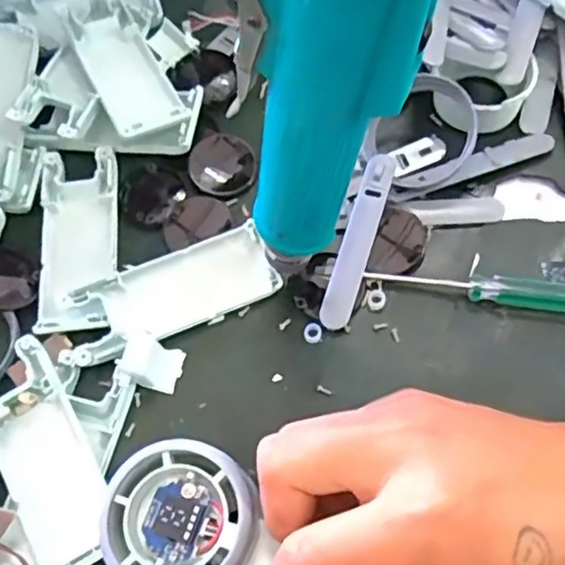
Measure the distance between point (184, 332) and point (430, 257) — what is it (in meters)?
0.13

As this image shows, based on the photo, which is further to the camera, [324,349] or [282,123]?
[324,349]

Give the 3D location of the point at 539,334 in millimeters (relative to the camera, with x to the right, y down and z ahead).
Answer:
(123, 25, 308)

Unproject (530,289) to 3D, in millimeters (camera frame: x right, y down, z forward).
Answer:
(117, 3, 304)

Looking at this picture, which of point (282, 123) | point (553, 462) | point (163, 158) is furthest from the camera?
point (163, 158)

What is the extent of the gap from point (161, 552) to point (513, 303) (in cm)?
19.1

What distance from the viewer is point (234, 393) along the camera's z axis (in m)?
0.31

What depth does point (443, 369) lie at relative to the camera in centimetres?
30.8

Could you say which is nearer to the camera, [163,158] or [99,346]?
[99,346]

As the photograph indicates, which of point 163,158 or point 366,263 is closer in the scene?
point 366,263

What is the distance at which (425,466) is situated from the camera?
0.692 feet

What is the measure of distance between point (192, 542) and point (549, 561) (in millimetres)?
126

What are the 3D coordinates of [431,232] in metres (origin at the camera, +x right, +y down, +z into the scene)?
(0.076, -0.026, 0.331)

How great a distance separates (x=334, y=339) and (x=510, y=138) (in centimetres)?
14.9

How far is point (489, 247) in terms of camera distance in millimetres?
327

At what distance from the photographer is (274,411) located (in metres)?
0.31

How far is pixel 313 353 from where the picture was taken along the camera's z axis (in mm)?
316

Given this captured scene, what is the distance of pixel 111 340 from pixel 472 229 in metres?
0.19

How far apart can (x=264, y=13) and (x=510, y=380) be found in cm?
20.9

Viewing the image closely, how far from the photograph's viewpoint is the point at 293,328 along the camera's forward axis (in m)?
0.32

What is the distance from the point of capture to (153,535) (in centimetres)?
24.4

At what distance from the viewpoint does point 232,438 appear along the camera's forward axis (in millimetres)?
305

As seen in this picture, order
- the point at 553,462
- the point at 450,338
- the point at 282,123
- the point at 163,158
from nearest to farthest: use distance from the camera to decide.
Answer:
the point at 282,123 → the point at 553,462 → the point at 450,338 → the point at 163,158
